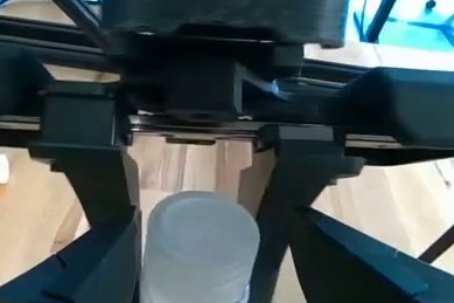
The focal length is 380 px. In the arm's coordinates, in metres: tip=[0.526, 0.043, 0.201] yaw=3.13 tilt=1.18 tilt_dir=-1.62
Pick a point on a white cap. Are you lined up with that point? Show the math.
White cap: pixel (203, 231)
Going straight down, the gripper lands at: (218, 226)
Offset right in the picture ≈ -0.004 m
Offset up in the picture ≈ -0.002 m
Picture right, in the arm's axes = (cos(yaw), sin(yaw)) = (cos(3.13), sin(3.13)) = (-1.000, 0.012)
Picture up, in the arm's axes = (-sin(yaw), cos(yaw)) = (-0.012, -1.000)
Move = offset right * picture right + offset up * picture up = -0.004 * (-1.000, 0.012) + (-0.002) * (-0.012, -1.000) = (0.004, 0.002) m
New position = tip + move = (0.526, 0.043) + (0.004, 0.002) = (0.530, 0.045) m
Length of the move = sqrt(0.004^2 + 0.002^2) = 0.004 m
Lined up (within 0.02 m)? 0.004 < 0.02, so yes
